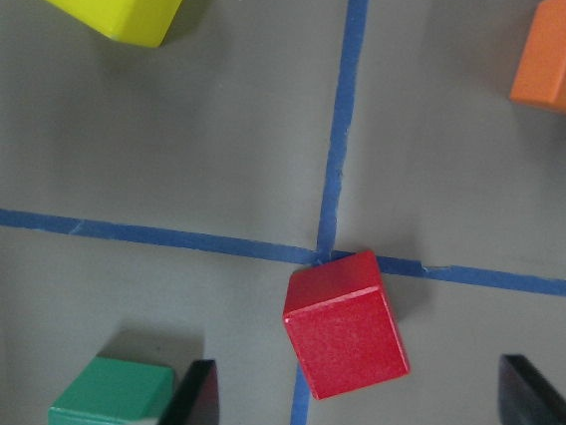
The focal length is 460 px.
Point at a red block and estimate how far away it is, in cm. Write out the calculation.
Position in the image: (340, 324)
Edge pixels: (321, 265), (360, 388)
Span in the image = sqrt((360 - 321)^2 + (388 - 265)^2) = 129 px
True span: about 6.4 cm
Depth = focal length * true span / span in the image = 460 * 6.4 / 129 = 22.8 cm
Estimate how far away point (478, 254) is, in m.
0.256
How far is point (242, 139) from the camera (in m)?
0.245
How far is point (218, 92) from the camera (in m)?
0.240
